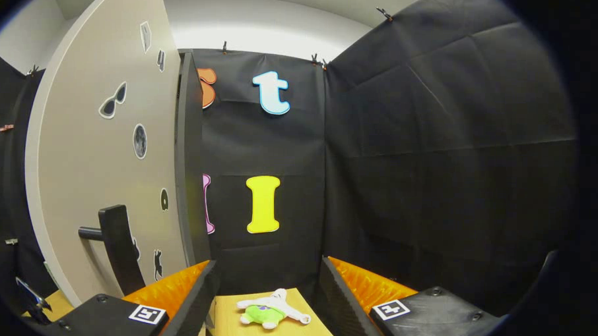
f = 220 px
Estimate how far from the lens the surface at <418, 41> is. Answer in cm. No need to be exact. 52 cm.
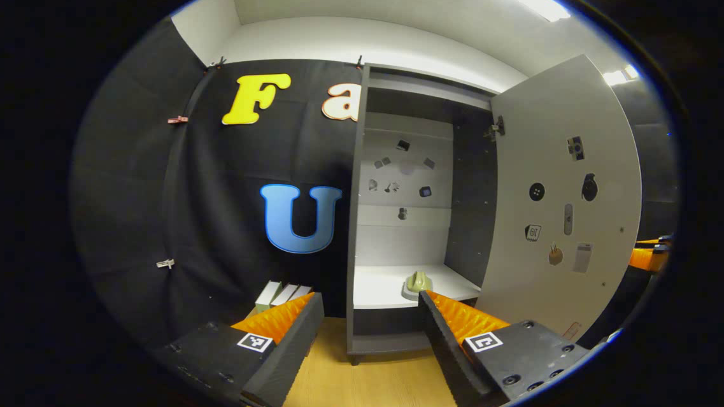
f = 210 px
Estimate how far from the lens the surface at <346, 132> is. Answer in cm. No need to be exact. 80 cm.
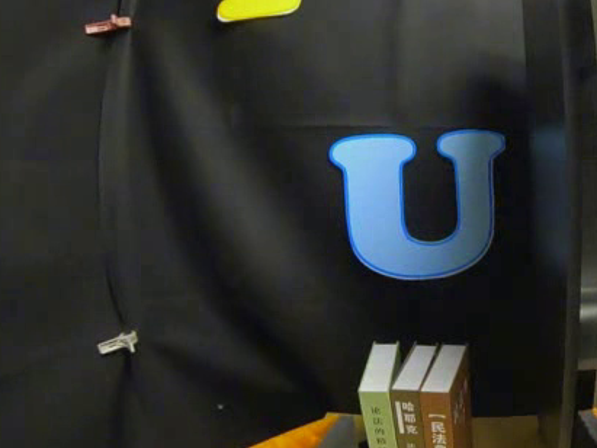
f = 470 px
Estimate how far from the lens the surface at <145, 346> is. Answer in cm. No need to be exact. 91 cm.
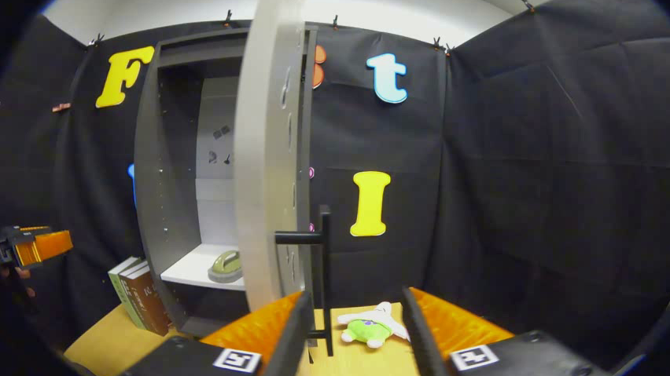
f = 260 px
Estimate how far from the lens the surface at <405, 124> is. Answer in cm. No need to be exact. 103 cm.
